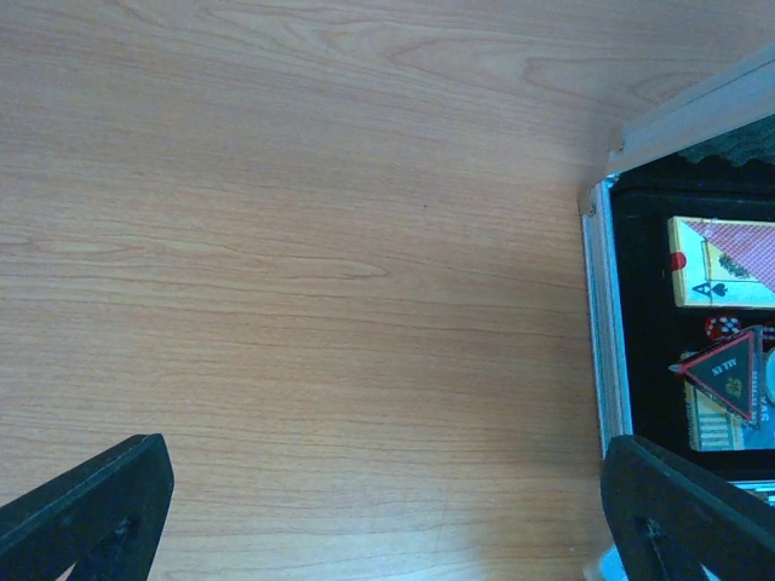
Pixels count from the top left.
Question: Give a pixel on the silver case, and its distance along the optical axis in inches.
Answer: column 595, row 303, 13.1 inches

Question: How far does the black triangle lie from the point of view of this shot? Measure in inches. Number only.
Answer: 12.3

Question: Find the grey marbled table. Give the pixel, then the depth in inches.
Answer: no grey marbled table in this image

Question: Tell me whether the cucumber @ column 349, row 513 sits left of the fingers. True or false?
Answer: cucumber not visible

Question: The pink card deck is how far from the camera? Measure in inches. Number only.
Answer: 13.1

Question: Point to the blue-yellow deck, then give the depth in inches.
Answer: column 711, row 423, 12.2 inches

